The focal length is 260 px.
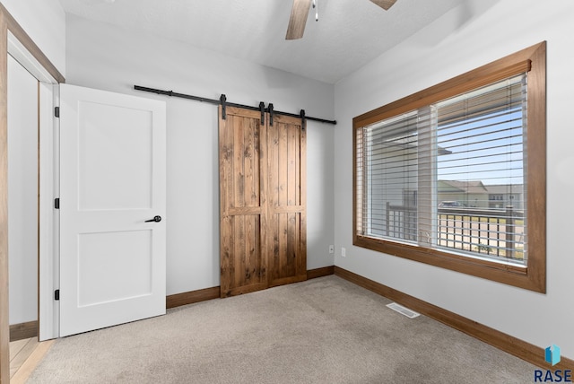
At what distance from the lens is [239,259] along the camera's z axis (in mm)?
3109

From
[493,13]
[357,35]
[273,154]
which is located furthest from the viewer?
[273,154]

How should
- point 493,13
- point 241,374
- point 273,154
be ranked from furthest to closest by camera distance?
point 273,154, point 493,13, point 241,374

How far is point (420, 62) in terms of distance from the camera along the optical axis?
2.61 metres

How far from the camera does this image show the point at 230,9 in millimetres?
2295

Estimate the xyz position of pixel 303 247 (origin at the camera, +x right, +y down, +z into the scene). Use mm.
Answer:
(225, 748, 3561)

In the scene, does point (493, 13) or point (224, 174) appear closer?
point (493, 13)

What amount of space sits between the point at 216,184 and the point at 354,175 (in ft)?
5.80

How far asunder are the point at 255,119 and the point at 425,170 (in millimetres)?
1990

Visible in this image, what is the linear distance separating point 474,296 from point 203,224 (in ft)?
8.66

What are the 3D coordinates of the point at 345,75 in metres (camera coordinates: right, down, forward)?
(0.80, -1.57, 3.56)

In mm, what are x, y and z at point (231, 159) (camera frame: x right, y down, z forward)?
(-642, -381, 3057)

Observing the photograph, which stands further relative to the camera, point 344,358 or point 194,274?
point 194,274

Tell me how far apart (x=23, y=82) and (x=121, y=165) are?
98cm

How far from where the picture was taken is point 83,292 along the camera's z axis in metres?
2.26

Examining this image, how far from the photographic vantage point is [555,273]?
68.2 inches

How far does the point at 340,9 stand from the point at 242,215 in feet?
7.50

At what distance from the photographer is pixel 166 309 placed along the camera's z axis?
2674mm

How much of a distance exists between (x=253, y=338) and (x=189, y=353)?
486 millimetres

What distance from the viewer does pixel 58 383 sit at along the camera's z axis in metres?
1.64

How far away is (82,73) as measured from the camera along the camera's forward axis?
7.89ft

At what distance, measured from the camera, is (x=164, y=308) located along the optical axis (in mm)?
2551

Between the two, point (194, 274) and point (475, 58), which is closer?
point (475, 58)
